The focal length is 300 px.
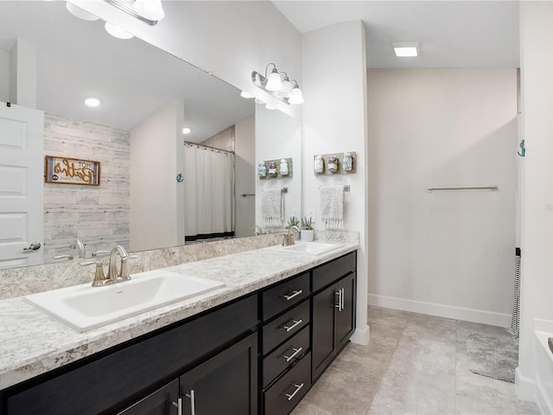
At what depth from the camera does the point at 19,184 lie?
3.62 feet

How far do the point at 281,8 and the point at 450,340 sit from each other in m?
3.20

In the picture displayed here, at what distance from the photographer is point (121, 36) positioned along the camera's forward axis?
141 centimetres

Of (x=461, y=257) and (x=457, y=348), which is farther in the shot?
(x=461, y=257)

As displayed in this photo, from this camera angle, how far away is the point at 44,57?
1.17 meters

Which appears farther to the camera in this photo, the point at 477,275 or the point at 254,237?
the point at 477,275

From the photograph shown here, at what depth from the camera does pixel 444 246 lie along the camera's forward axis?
3237 millimetres

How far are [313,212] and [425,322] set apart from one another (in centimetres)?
161

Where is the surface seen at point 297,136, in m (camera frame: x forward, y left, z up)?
(2.89, -0.20, 0.67)

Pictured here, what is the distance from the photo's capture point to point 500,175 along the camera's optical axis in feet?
9.85

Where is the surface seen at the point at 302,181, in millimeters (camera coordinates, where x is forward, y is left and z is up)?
(2917, -247, 251)

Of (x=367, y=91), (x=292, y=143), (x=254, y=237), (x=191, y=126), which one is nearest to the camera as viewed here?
(x=191, y=126)

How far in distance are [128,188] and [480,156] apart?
322 centimetres

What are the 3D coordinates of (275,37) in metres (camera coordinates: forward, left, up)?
(2.57, 0.01, 1.44)

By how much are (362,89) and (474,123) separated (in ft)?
4.43

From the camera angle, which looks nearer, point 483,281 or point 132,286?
point 132,286

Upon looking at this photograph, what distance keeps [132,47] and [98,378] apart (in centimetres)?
143

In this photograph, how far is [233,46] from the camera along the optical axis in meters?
2.14

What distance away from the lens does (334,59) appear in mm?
2764

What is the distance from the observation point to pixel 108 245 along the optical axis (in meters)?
1.37

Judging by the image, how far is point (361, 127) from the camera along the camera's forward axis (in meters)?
2.65

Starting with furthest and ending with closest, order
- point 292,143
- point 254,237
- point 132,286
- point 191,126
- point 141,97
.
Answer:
point 292,143 → point 254,237 → point 191,126 → point 141,97 → point 132,286

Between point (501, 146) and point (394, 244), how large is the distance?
4.59 ft
